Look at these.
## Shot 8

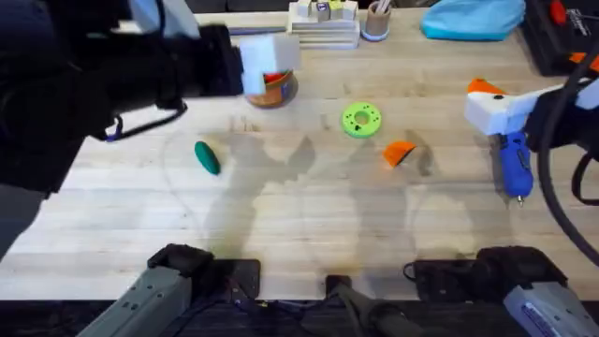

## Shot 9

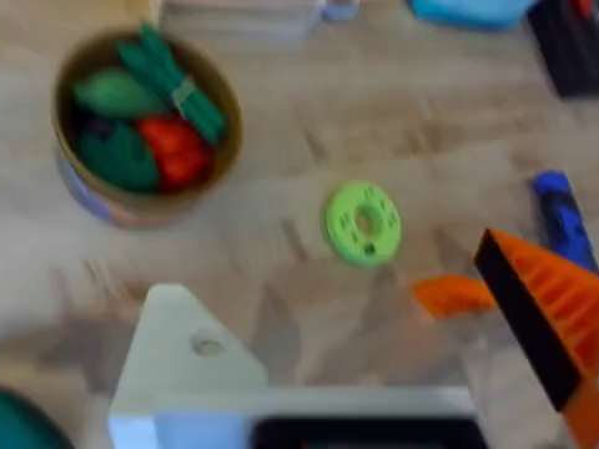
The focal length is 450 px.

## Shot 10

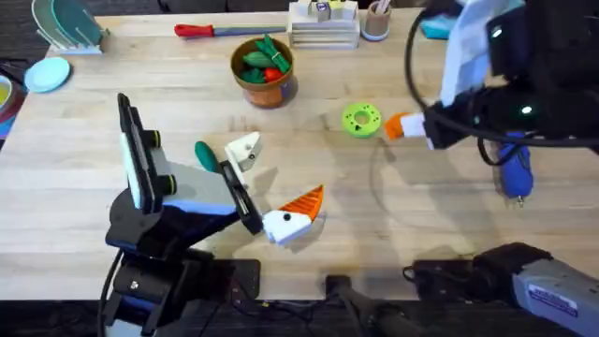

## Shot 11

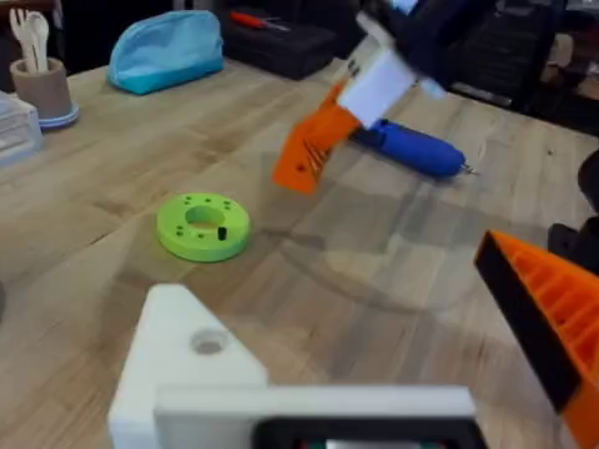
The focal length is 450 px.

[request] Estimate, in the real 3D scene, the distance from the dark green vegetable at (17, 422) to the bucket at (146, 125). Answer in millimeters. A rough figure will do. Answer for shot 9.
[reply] 240 mm
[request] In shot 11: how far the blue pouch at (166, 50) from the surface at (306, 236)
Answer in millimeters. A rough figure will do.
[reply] 413 mm
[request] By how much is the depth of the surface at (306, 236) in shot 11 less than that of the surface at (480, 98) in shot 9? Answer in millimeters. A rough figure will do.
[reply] 213 mm
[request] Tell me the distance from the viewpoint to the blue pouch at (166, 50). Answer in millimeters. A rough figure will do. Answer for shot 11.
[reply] 685 mm
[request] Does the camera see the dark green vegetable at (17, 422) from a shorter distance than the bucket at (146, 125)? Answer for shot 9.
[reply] yes
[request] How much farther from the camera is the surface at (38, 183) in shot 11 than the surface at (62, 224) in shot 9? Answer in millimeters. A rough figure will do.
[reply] 80 mm
